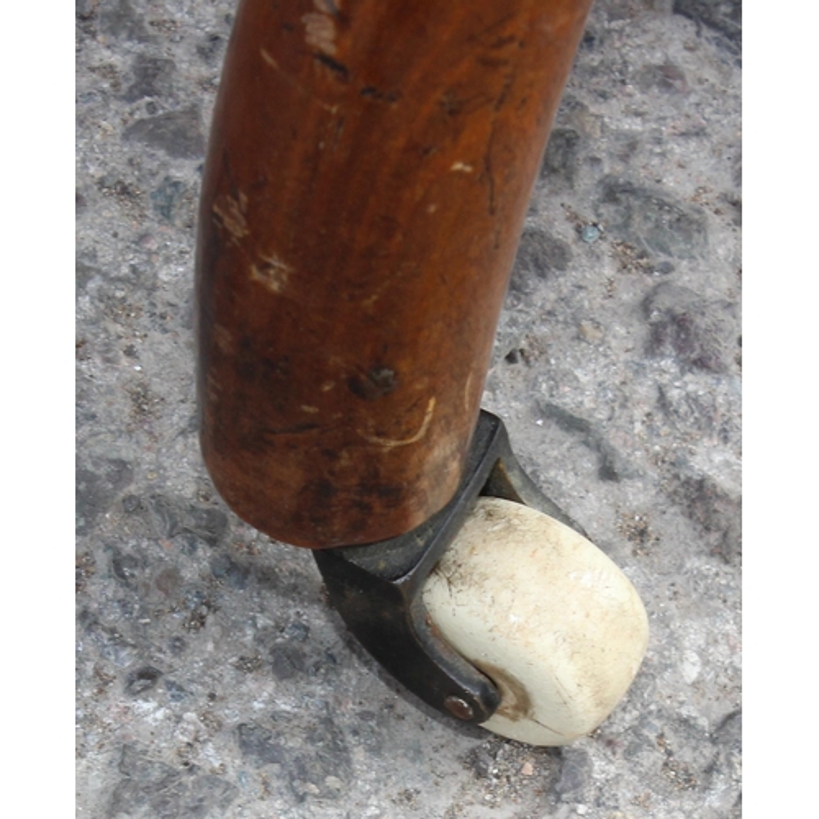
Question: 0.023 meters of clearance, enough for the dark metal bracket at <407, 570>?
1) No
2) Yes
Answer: 1

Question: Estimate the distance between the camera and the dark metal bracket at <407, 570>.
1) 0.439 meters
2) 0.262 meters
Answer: 2

